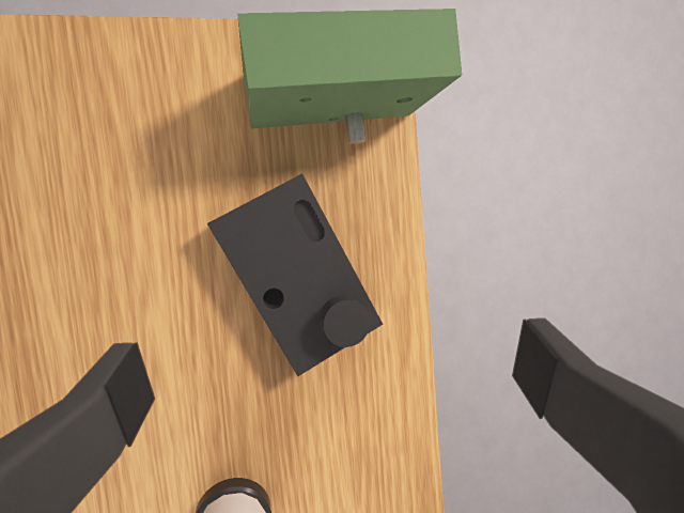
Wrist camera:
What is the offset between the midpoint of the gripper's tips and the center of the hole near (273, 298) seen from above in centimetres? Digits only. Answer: 3.9
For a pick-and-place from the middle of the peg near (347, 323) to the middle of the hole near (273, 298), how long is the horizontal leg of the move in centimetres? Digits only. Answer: 8.0
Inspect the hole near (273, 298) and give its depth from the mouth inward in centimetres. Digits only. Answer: 2.3
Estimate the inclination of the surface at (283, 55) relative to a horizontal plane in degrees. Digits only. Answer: 0
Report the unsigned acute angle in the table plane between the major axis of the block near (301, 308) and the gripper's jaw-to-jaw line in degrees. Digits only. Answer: 64
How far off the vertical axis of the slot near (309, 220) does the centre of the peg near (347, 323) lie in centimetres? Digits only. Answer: 11.6
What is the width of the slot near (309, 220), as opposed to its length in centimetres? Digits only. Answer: 2.1
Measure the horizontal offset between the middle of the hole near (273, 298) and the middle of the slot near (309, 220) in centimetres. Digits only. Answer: 9.4
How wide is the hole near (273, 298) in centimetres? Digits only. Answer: 2.3
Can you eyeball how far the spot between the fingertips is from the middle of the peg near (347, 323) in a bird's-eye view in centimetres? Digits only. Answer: 9.6
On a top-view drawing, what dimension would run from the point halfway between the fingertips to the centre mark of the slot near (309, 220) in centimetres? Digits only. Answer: 5.8
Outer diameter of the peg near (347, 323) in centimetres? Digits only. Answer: 5.1
